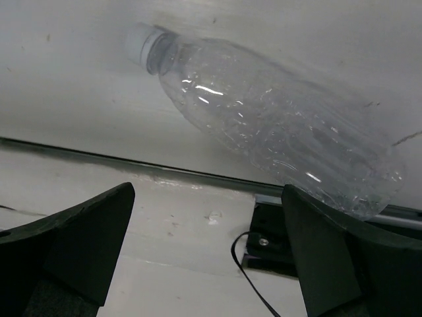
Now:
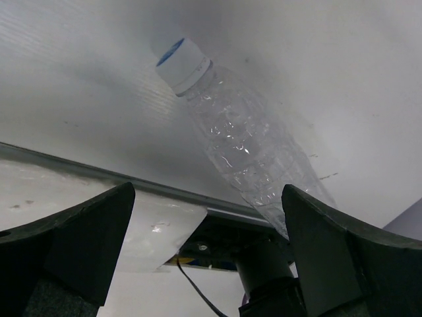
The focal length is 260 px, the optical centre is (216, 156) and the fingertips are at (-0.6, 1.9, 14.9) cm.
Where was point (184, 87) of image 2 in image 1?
[144, 63]
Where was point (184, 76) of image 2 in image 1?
[139, 52]
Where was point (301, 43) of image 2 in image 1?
out of view
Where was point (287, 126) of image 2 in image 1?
[302, 74]
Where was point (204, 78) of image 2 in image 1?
[161, 49]
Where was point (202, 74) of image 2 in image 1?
[152, 46]
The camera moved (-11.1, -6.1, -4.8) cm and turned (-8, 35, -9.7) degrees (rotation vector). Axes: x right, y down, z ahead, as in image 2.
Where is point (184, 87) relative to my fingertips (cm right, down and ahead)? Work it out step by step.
Match in image 1: (144, 63)
Lens distortion: small
Without the rotation = (144, 63) rotated by (8, -35, 9.7) degrees = (-81, -79)
Disparity in x = -81 - 184 = -265 px
Pixels from centre = -81 - 216 = -297 px
Depth = (focal length * move right - pixels from centre * move ahead) / disparity = (260 * (-11.1) - (-297) * (-4.8)) / (-265) = (-2886 - 1425.6) / (-265) = -4311.6 / (-265) = 16.3 cm
Right of the camera = (x - centre x) * depth / focal length = (184 - 216) * 16.3 / 260 = -2.0 cm
Down from the camera = (y - centre y) * depth / focal length = (87 - 156) * 16.3 / 260 = -4.3 cm
From the fingertips = (right, down, depth) - fingertips = (-2.0, -4.3, 16.3) - (-0.6, 1.9, 14.9) = (-1.4, -6.2, 1.4) cm
If I closed now, would that point be between the fingertips? no
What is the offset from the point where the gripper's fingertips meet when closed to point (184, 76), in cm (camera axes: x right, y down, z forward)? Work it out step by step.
Match in image 1: (139, 52)
Lens distortion: small
Without the rotation = (139, 52) rotated by (8, -35, 9.7) degrees = (-91, -103)
Disparity in x = -91 - 184 = -275 px
Pixels from centre = -91 - 216 = -307 px
Depth = (focal length * move right - pixels from centre * move ahead) / disparity = (260 * (-11.1) - (-307) * (-4.8)) / (-275) = (-2886 - 1473.6) / (-275) = -4359.6 / (-275) = 15.9 cm
Right of the camera = (x - centre x) * depth / focal length = (184 - 216) * 15.9 / 260 = -2.0 cm
Down from the camera = (y - centre y) * depth / focal length = (76 - 156) * 15.9 / 260 = -4.9 cm
From the fingertips = (right, down, depth) - fingertips = (-2.0, -4.9, 15.9) - (-0.6, 1.9, 14.9) = (-1.4, -6.8, 1.0) cm
If I closed now, would that point be between the fingertips? no
